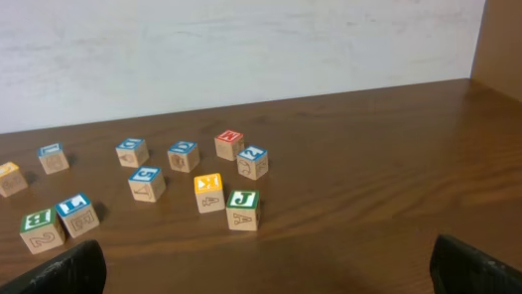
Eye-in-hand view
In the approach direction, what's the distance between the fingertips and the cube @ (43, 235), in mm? 183 mm
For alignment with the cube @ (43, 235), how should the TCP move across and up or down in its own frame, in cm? Left: 22.1 cm, down: 13.9 cm
